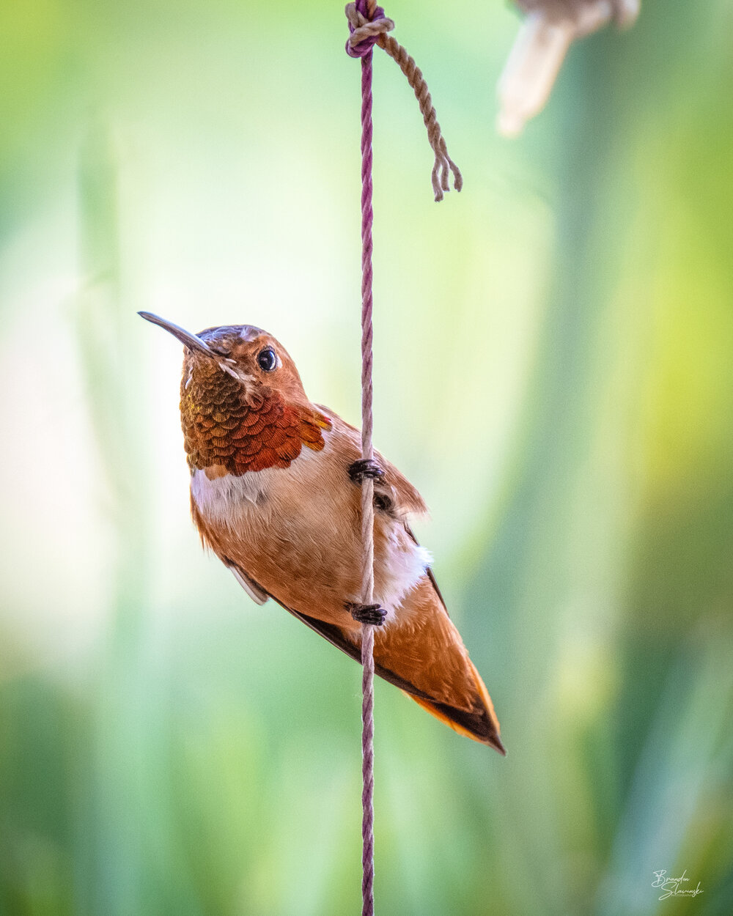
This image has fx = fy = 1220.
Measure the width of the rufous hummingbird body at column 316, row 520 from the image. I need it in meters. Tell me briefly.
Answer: About 0.029 m.
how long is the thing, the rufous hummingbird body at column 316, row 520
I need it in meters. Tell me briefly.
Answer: Roughly 0.085 m.
